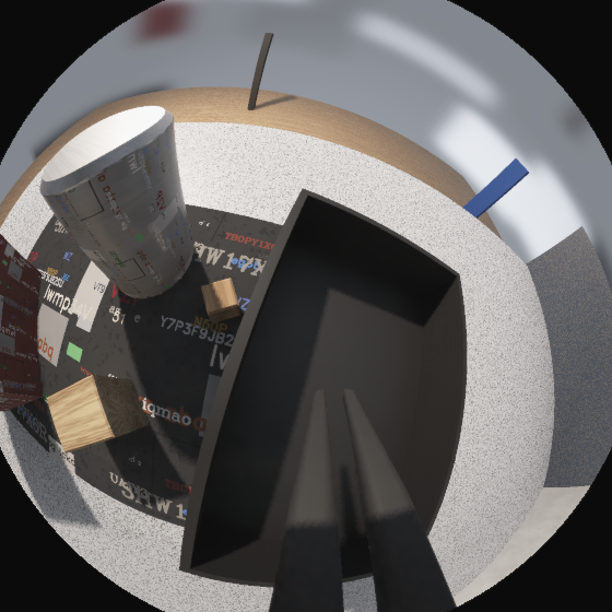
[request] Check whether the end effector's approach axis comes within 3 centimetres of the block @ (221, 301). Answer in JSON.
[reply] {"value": false}
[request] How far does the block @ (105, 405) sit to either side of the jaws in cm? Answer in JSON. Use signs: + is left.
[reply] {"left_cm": 10.9}
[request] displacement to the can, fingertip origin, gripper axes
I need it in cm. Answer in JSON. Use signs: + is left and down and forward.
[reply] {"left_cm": 8.3, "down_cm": -8.1, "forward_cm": -0.2}
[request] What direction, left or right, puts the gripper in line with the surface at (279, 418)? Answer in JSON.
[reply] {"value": "left"}
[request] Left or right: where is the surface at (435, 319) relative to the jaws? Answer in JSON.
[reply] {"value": "right"}
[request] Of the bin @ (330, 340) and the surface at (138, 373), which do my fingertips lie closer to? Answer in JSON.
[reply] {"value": "bin"}
